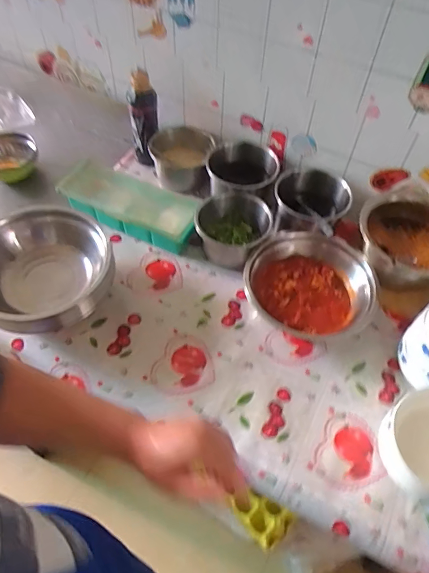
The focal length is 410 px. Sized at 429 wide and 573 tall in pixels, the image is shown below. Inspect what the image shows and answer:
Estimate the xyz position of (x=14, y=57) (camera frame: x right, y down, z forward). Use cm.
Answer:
(-54.0, -61.6, 111.7)

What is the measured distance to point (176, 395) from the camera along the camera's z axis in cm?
70.1

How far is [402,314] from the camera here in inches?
32.74

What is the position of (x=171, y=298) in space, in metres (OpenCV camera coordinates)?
(-0.083, 0.024, 0.801)

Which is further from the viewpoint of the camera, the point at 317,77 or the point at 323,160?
the point at 323,160

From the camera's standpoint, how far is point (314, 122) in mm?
848

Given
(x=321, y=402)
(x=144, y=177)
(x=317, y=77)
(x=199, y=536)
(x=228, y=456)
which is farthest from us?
(x=199, y=536)

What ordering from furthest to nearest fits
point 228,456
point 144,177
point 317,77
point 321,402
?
point 144,177, point 317,77, point 321,402, point 228,456

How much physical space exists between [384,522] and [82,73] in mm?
1137

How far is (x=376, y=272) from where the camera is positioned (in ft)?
2.672

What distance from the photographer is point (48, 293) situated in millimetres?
760

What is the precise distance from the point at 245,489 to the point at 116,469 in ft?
1.824

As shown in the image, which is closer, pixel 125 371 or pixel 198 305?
pixel 125 371

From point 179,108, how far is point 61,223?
1.266ft

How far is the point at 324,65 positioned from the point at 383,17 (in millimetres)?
123

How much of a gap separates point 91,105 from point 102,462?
1.054 metres

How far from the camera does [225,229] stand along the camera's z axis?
2.979 feet

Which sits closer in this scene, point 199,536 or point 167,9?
point 167,9

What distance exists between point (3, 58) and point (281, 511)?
4.452ft

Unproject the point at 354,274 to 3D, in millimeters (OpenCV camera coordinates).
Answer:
(254, -21, 751)

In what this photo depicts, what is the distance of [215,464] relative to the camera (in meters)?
0.398

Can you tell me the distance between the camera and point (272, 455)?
64.4cm

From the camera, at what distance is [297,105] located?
2.758 feet
